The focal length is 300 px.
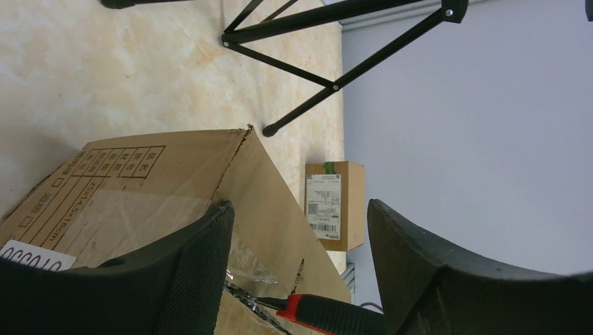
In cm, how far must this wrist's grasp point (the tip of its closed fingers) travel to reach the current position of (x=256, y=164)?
4.1

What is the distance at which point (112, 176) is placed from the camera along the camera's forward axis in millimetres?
191

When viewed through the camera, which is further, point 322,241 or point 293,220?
point 322,241

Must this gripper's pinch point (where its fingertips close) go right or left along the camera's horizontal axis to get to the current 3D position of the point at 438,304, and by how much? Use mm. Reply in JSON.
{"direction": "right", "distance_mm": 34}

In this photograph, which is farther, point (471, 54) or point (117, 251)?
point (471, 54)

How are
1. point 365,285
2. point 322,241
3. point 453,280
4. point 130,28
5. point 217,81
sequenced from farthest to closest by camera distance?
point 365,285, point 322,241, point 217,81, point 130,28, point 453,280

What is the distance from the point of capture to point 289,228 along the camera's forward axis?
8.03 inches

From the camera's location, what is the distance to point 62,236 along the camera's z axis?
0.172 meters

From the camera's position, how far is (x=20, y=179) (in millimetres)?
218

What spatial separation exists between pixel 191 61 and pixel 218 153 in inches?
9.88

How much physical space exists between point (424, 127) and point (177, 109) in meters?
0.671

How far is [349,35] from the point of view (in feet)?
2.944

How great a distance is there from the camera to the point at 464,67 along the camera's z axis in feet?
2.521

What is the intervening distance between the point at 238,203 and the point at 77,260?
0.088m

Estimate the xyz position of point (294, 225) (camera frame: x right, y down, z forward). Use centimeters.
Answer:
(-0.5, 4.0, 21.0)

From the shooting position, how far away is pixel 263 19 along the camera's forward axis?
0.508 m

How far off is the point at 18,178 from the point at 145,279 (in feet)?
0.759

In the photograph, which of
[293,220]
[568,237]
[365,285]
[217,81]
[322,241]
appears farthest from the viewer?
[365,285]

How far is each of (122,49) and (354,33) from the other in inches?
29.31

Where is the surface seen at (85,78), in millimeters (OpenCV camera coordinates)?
(-186, -77, 258)

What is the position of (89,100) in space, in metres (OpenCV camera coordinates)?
(-0.185, -0.059, 0.261)

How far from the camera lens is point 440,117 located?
2.621 ft

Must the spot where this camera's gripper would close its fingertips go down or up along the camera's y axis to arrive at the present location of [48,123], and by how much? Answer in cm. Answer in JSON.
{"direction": "up", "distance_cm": 5.4}

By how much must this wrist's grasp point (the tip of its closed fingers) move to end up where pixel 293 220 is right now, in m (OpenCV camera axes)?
(-0.006, 0.017, 0.059)

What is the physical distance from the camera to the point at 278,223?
191mm

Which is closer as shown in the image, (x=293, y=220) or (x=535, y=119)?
(x=293, y=220)

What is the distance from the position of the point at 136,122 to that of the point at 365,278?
0.816 metres
